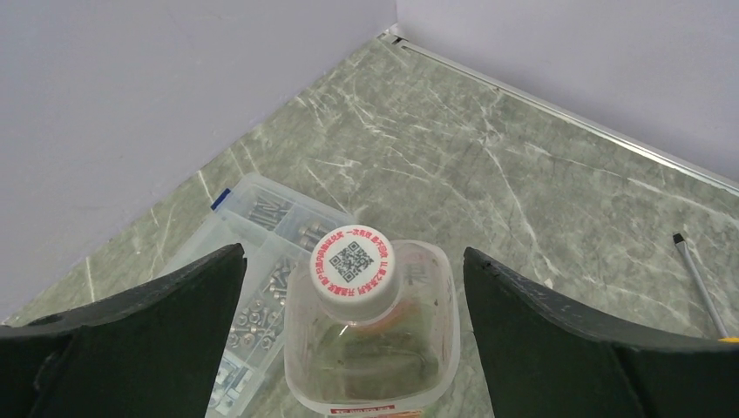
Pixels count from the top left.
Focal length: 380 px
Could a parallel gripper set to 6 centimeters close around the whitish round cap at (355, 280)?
yes
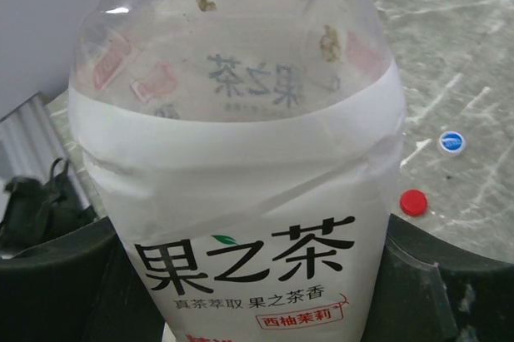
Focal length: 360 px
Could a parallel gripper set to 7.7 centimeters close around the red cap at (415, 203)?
yes
